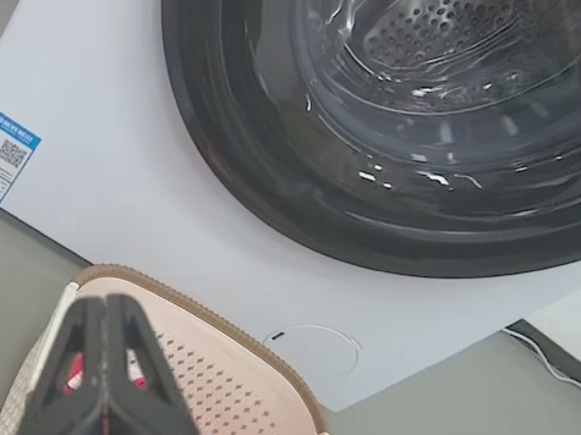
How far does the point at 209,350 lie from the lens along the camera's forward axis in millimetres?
576

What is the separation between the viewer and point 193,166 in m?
0.56

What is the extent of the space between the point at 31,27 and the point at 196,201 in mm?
227

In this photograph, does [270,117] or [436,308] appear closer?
[270,117]

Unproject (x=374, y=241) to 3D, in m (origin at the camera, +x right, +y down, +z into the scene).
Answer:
(0.072, 0.022, 0.588)

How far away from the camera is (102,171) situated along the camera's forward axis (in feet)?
1.86

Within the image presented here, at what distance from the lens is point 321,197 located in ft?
1.84

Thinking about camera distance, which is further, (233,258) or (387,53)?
(233,258)

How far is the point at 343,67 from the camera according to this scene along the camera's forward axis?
0.53 m

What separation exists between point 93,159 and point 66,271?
0.480 ft

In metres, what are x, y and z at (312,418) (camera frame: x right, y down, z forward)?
(0.019, 0.188, 0.578)

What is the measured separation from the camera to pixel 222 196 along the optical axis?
0.59 meters

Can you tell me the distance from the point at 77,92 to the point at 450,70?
1.049ft

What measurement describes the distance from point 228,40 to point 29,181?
26.1 centimetres

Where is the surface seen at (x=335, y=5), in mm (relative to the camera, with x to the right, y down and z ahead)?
(34, -170, 507)

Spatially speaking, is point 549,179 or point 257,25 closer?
point 257,25

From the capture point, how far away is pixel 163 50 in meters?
0.49

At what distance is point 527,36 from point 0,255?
20.37 inches

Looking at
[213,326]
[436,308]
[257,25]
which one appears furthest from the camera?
[436,308]

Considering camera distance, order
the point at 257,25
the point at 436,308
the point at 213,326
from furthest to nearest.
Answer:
the point at 436,308
the point at 213,326
the point at 257,25

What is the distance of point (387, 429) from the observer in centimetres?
85.4

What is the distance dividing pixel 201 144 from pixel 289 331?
0.28 m

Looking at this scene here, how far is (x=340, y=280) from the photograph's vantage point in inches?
25.79
